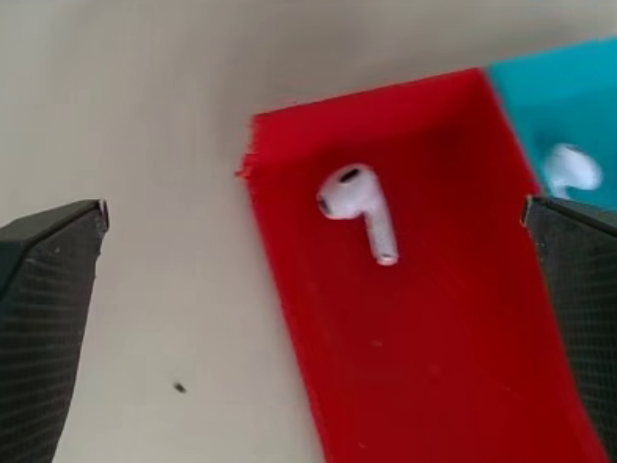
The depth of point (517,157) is 221 millimeters.
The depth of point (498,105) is 225 millimeters.
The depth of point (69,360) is 87 millimeters.
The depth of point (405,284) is 236 millimeters.
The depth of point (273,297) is 237 millimeters.
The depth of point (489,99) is 229 millimeters.
